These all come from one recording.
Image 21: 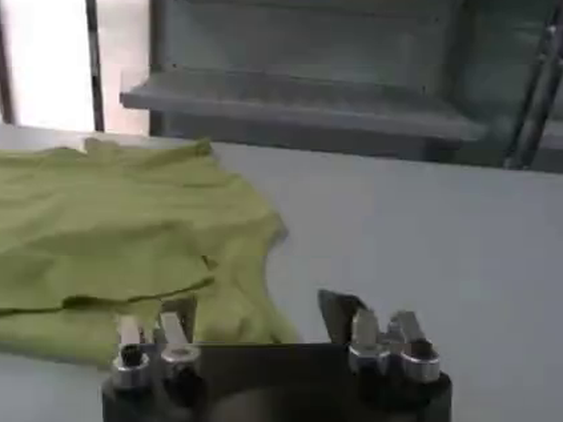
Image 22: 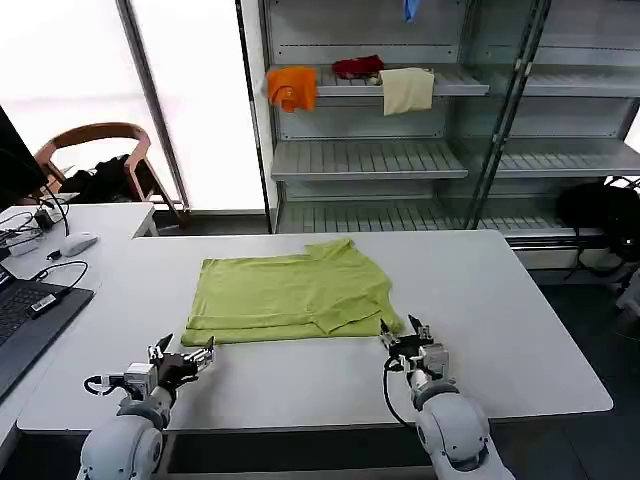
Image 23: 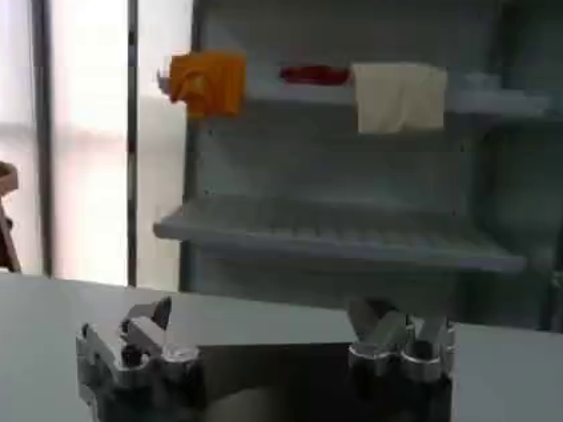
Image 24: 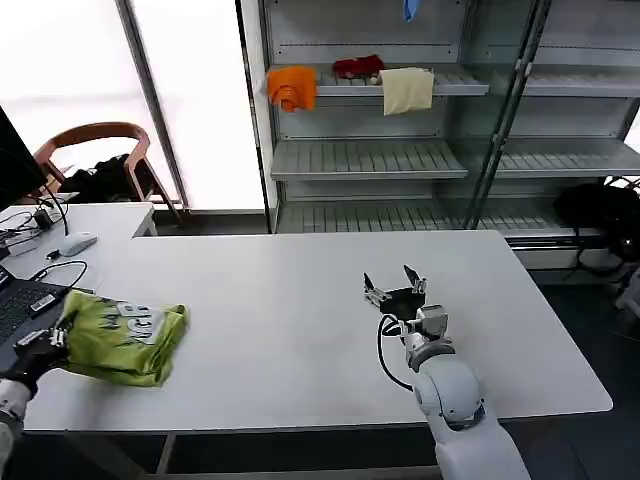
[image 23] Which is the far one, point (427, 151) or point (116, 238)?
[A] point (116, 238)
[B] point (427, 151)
[A] point (116, 238)
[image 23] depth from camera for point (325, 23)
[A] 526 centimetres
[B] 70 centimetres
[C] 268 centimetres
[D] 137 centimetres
[D] 137 centimetres
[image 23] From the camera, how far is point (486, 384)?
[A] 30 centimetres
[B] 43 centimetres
[B] 43 centimetres
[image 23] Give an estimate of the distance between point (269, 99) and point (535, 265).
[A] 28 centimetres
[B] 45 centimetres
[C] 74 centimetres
[C] 74 centimetres
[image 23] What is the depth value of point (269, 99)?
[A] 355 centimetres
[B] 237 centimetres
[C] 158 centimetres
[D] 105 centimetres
[D] 105 centimetres
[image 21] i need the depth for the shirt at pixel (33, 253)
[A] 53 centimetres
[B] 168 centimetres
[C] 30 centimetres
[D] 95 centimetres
[C] 30 centimetres
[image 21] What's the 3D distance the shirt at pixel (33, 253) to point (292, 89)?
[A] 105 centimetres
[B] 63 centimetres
[A] 105 centimetres
